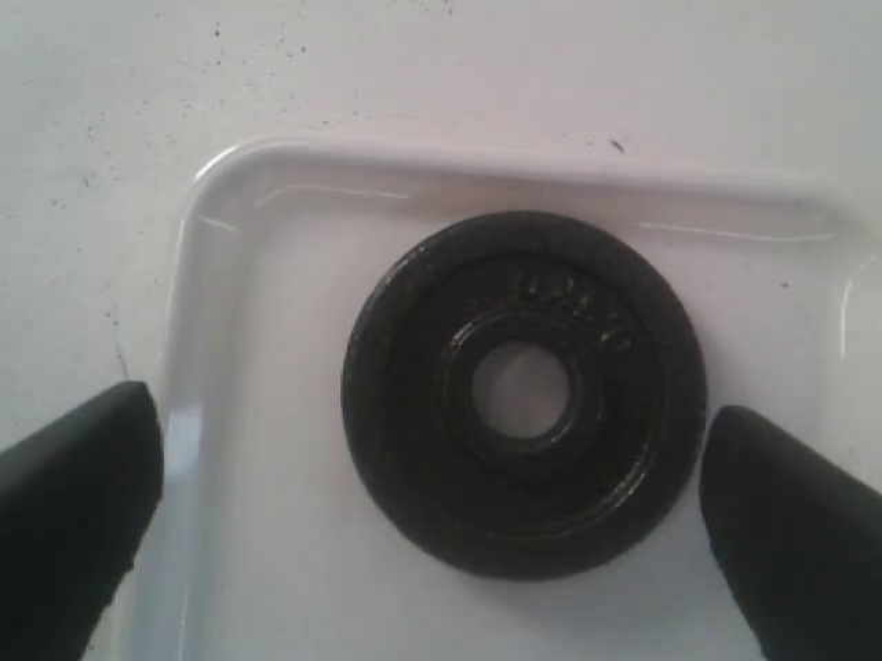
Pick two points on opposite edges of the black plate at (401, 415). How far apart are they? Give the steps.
Physical size ≈ 8.6 cm
Edge pixels: (523, 212), (523, 579)
Size in the image = 579 - 212 = 367 px
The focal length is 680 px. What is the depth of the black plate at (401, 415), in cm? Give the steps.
Depth = focal length * physical size / size in the image = 680 * 8.6 / 367 = 15.9 cm
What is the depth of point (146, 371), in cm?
17.8
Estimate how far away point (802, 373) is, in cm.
17.2
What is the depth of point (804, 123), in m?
0.178
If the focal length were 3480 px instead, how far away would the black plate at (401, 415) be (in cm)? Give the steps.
Depth = focal length * physical size / size in the image = 3480 * 8.6 / 367 = 81.5 cm
